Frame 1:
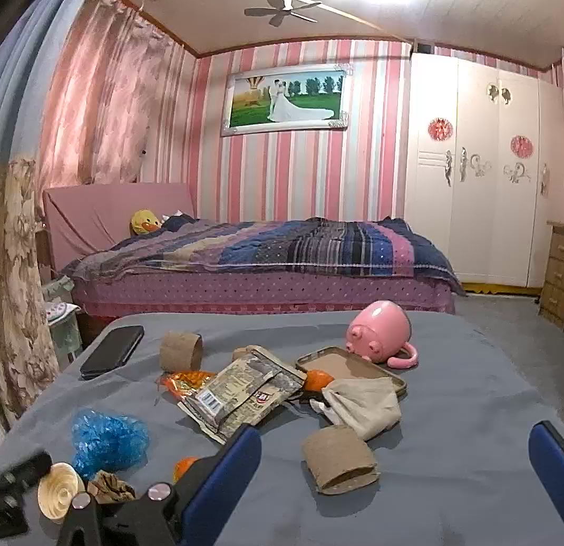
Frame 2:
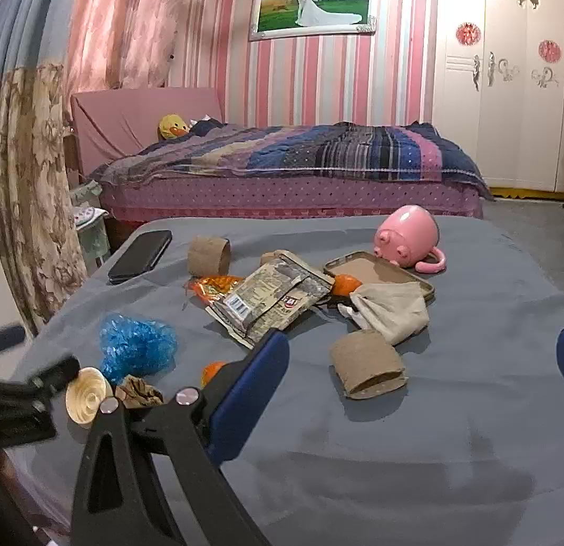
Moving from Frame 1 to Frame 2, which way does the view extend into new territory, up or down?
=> down
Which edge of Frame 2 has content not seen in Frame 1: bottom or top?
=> bottom
